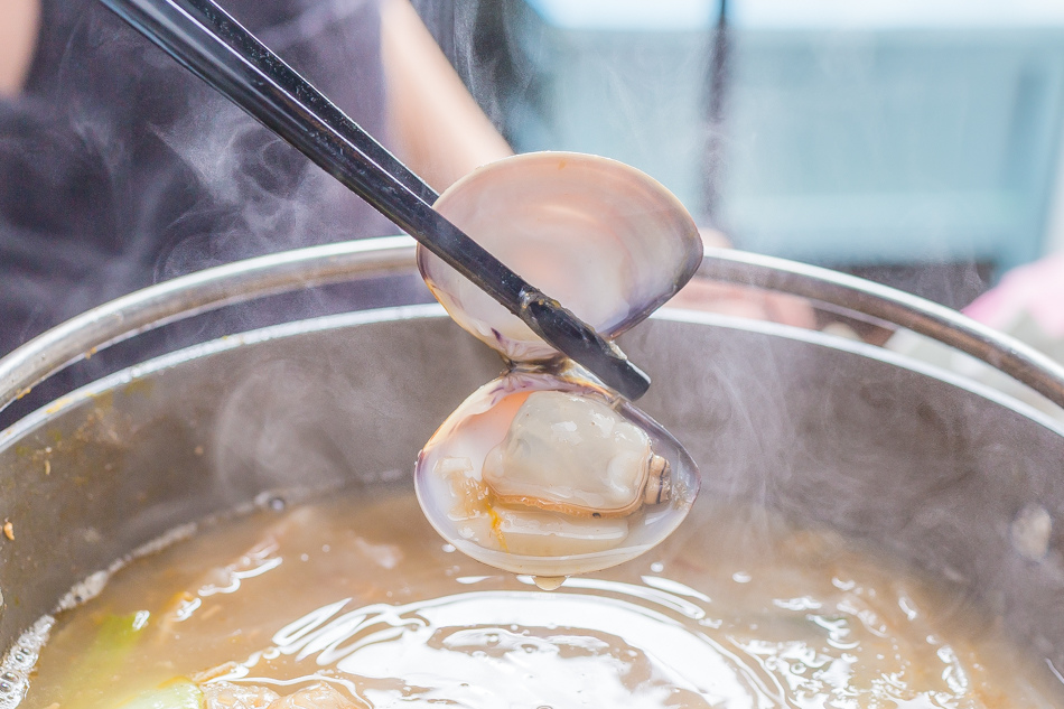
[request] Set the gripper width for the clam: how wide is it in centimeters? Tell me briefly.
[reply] Something like 4.5 cm.
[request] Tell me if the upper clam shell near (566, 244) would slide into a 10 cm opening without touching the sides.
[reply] Yes.
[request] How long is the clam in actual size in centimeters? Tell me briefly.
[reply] Roughly 7.5 cm.
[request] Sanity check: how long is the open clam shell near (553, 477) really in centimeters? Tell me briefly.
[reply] 4.9 cm.
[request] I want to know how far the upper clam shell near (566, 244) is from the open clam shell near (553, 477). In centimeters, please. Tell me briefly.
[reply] roughly 4.3 cm
